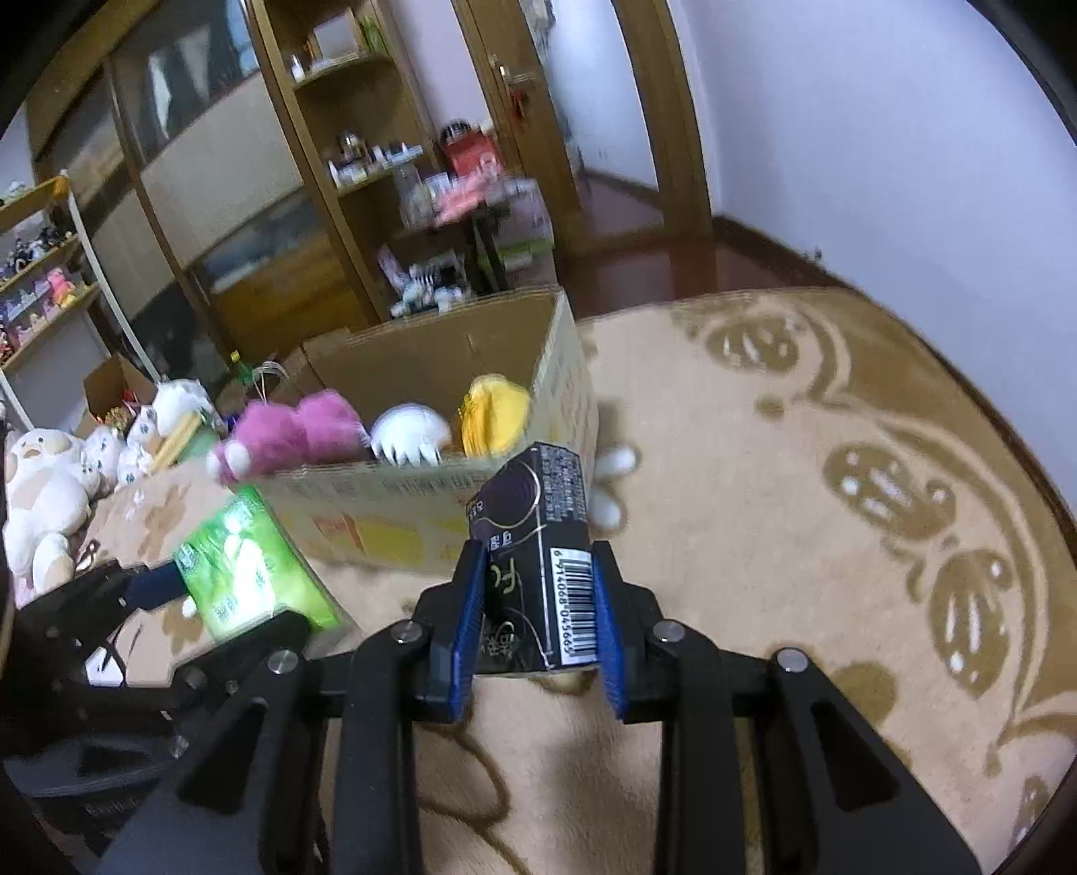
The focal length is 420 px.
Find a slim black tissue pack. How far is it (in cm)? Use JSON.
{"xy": [539, 552], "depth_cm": 10.9}
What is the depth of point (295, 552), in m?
0.141
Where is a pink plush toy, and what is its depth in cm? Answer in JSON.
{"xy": [290, 431], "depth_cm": 22.2}
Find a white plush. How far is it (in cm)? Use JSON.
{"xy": [411, 431], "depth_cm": 26.7}
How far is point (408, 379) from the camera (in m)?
0.330
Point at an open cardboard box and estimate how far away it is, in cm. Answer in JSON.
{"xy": [431, 512], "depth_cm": 20.1}
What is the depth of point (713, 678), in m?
0.064
